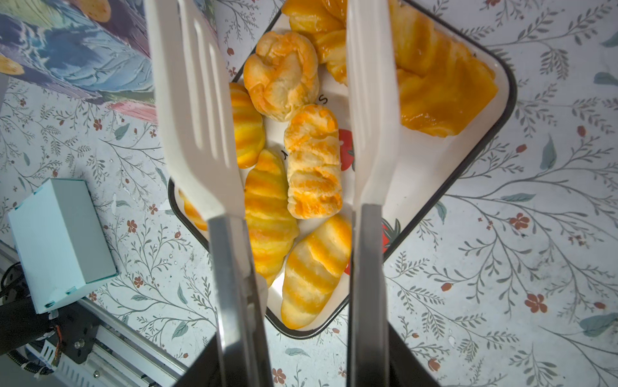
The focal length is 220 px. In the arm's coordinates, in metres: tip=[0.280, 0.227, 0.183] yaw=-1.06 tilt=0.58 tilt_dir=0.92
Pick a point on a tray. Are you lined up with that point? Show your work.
Tray: pixel (434, 159)
Where the gripper would land: (337, 248)
Gap right in the image ≈ 0.102 m
Gap up in the image ≈ 0.087 m
Image right, in the arm's axes = (cos(yaw), sin(yaw)) = (cos(-1.06), sin(-1.06)) = (0.489, -0.872)
Image up, in the arm's axes = (-sin(yaw), cos(yaw)) = (0.872, 0.489)
Move = gap right · image right + gap up · image up = 0.102 · (0.489, -0.872) + 0.087 · (0.872, 0.489) = (0.126, -0.046) m
New position = tip + move = (0.280, 0.227) + (0.126, -0.046) = (0.406, 0.181) m
Distance to move = √(0.126² + (-0.046)²) = 0.134 m
Lined up (within 0.02 m)? 0.134 ≥ 0.02, so no
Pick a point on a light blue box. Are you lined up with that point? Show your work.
Light blue box: pixel (63, 250)
Where the gripper would land: (337, 248)
Gap right in the image ≈ -0.373 m
Gap up in the image ≈ -0.017 m
Image right, in the arm's axes = (cos(yaw), sin(yaw)) = (cos(-1.06), sin(-1.06)) = (0.489, -0.872)
Image up, in the arm's axes = (-sin(yaw), cos(yaw)) = (0.872, 0.489)
Move = gap right · image right + gap up · image up = -0.373 · (0.489, -0.872) + (-0.017) · (0.872, 0.489) = (-0.197, 0.317) m
New position = tip + move = (0.280, 0.227) + (-0.197, 0.317) = (0.083, 0.544) m
Distance to move = √((-0.197)² + 0.317²) = 0.373 m
Lined up (within 0.02 m)? 0.373 ≥ 0.02, so no
